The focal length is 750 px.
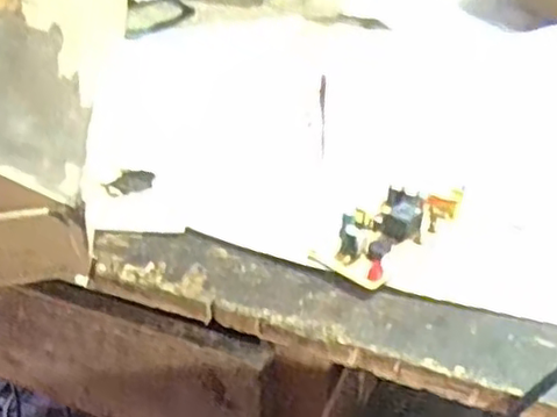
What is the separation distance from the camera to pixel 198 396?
539 mm

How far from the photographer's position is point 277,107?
598 millimetres

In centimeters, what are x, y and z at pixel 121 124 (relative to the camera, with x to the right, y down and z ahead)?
(-12.0, -6.4, 56.9)

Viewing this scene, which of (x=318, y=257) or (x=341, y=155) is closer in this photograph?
(x=318, y=257)

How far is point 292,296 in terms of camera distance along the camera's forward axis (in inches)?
16.92

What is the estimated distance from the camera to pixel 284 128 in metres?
0.577

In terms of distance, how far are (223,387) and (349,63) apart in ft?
0.972

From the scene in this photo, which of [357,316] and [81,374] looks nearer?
[357,316]

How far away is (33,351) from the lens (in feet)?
1.951

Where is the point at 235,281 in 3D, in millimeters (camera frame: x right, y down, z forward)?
(-26, 43, 443)

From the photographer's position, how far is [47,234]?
16.24 inches

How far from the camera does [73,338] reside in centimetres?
54.3

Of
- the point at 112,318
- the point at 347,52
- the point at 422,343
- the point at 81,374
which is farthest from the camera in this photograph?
the point at 347,52

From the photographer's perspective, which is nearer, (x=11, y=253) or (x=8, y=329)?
(x=11, y=253)

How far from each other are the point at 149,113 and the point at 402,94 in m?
0.201

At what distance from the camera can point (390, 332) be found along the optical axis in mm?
411

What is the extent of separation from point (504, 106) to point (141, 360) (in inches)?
13.16

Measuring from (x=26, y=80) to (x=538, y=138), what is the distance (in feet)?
1.163

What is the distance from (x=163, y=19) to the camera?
736 millimetres

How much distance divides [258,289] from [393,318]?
0.252ft

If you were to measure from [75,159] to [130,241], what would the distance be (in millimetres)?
62

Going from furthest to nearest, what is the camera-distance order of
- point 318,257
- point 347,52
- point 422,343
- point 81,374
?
point 347,52, point 81,374, point 318,257, point 422,343

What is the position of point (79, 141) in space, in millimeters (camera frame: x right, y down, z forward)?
(-127, -44, 474)
